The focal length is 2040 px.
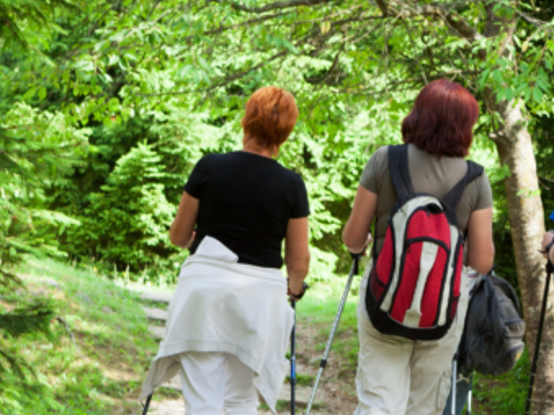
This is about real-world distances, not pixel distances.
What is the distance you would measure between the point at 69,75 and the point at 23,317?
779 cm

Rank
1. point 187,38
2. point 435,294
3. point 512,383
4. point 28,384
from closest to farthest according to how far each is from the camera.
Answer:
point 435,294 → point 28,384 → point 187,38 → point 512,383

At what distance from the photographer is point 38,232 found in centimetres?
1278

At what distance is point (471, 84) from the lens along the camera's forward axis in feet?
64.0

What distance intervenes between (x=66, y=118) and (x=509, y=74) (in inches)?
243

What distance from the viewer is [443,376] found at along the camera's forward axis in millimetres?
9678

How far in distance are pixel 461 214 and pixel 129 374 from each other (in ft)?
47.1

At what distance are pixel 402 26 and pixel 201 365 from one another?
1007 centimetres

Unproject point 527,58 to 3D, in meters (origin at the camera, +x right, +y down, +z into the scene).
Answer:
(2.04, -1.22, 16.61)

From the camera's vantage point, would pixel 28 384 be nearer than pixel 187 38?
Yes

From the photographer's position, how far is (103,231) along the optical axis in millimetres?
43688

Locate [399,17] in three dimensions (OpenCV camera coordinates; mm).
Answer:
(1082, -1680, 18016)

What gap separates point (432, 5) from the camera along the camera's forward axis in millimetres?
18255

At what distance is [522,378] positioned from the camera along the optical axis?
82.2 feet

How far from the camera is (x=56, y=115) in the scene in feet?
67.6

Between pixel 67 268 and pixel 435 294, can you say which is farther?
pixel 67 268

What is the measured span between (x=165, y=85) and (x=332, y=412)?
464 centimetres

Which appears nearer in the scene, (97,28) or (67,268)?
(97,28)

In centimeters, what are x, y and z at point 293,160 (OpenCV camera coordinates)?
(36, -101, 4431)

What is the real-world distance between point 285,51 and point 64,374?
15.0 ft

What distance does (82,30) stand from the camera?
20962 mm

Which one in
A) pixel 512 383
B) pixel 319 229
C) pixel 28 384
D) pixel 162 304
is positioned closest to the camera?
pixel 28 384

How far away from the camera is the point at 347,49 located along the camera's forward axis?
65.0 ft
